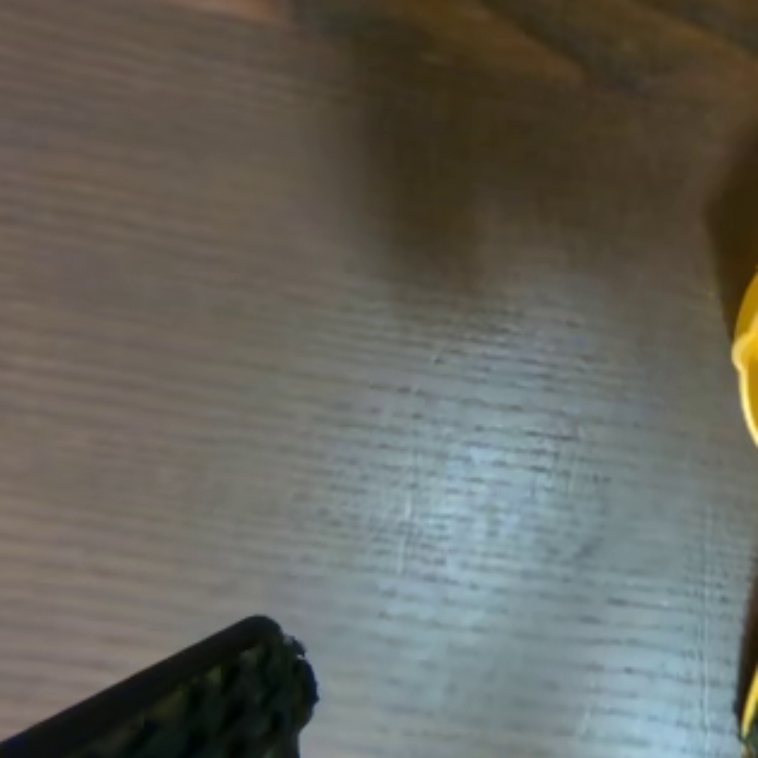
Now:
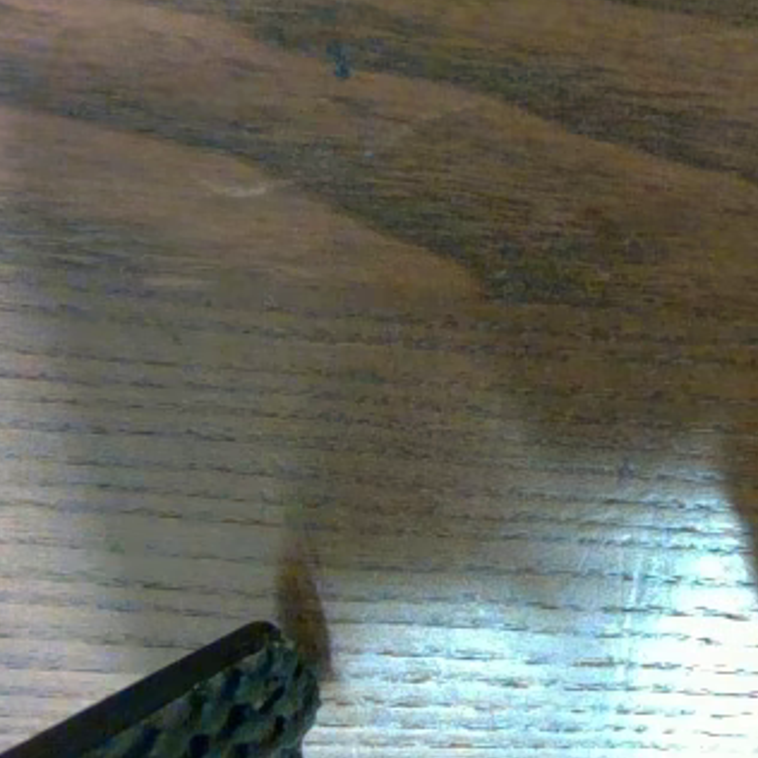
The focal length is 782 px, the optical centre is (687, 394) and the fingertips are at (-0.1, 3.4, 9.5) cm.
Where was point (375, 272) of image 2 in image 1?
[536, 65]
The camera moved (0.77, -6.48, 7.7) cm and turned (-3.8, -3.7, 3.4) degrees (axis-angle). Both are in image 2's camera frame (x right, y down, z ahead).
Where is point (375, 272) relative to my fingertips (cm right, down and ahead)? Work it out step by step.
Match in image 1: (536, 65)
Lens distortion: small
Without the rotation = (536, 65) rotated by (3.8, 3.7, -3.4) degrees = (563, 15)
Shift in y = 15 - 272 = -257 px
Pixels from centre = 15 - 394 = -379 px
Depth = (focal length × move down - pixels from centre × move ahead) / shift = (782 × (-6.48) - (-379) × 7.7) / (-257) = (-5067.36 - (-2918.3)) / (-257) = -2149.06 / (-257) = 8.4 cm
Right of the camera = (x - centre x) × depth / focal length = (375 - 687) × 8.4 / 782 = -3.4 cm
Down from the camera = (y - centre y) × depth / focal length = (272 - 394) × 8.4 / 782 = -1.3 cm
Offset = (right, down, depth) - fingertips = (-3.4, -1.3, 8.4) - (-0.1, 3.4, 9.5) = (-3.3, -4.7, -1.1) cm
Between the fingers? no
